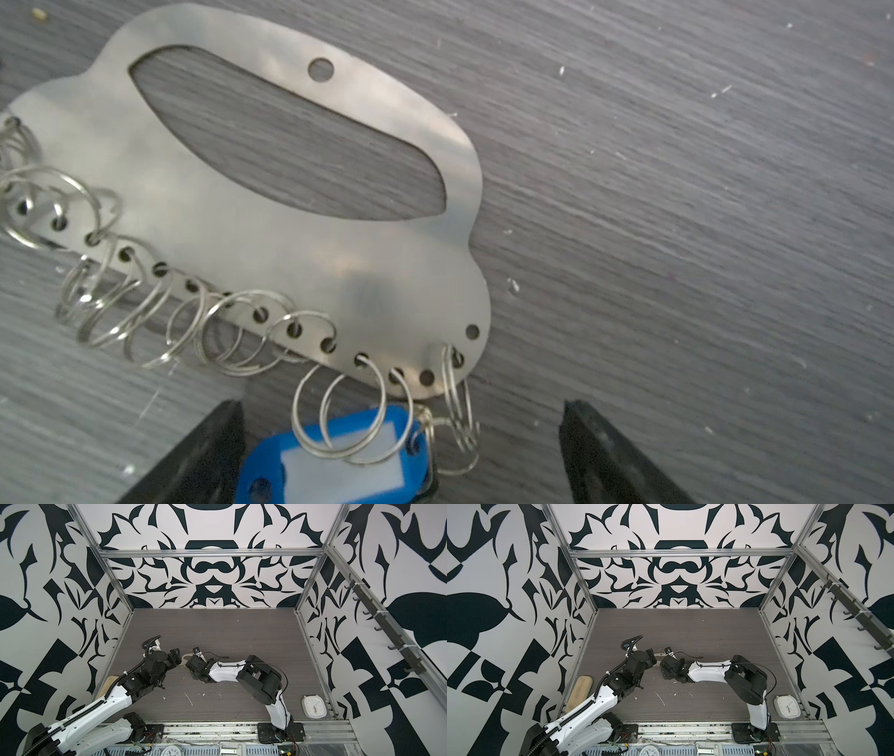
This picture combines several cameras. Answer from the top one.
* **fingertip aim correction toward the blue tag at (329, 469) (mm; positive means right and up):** [-19, -15]
